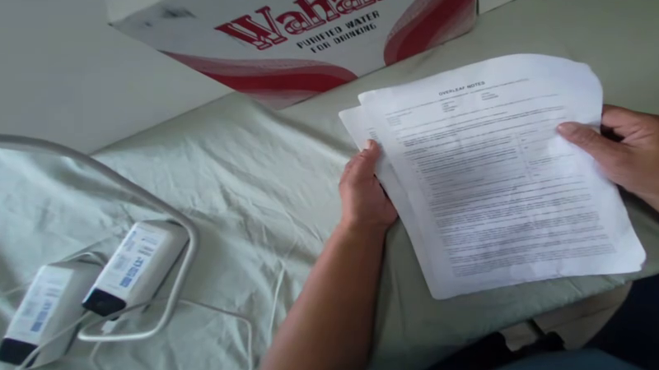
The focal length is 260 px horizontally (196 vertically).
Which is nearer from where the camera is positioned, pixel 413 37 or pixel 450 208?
pixel 450 208

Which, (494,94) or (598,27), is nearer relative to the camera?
(494,94)

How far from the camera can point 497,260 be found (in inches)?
9.67

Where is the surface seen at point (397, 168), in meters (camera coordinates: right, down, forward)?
(0.070, -0.023, 0.275)

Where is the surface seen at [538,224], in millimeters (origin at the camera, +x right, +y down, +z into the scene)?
(208, 57, 220)

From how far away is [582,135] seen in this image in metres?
0.167

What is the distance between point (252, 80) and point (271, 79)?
0.021 meters

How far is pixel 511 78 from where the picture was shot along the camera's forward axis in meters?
0.176

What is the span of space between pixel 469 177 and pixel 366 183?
108mm

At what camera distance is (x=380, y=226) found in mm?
287

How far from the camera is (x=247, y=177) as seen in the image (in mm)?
434

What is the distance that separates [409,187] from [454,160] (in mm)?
65

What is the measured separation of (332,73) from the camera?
35.7cm

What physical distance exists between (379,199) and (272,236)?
7.16 inches

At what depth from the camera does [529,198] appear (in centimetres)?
22.1

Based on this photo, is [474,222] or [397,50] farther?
[397,50]

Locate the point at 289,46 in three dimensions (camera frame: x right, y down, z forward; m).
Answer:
(-0.043, -0.204, 0.306)

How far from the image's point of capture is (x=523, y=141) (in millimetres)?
209

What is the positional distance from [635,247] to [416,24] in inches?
15.76

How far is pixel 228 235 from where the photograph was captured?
422 mm

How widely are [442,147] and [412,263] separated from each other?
17.8 centimetres
